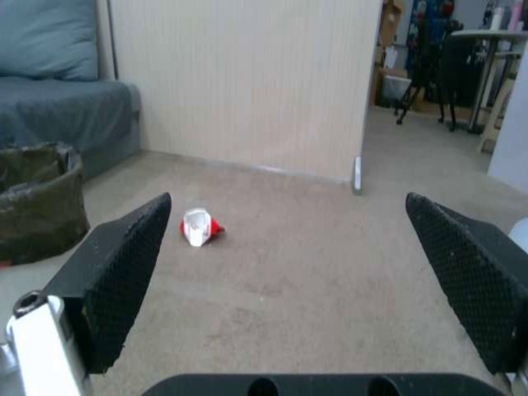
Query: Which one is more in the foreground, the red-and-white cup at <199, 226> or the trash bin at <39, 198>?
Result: the trash bin
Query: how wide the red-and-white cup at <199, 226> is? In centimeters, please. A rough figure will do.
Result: 10 centimeters
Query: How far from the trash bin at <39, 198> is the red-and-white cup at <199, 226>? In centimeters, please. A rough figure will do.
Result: 43 centimeters
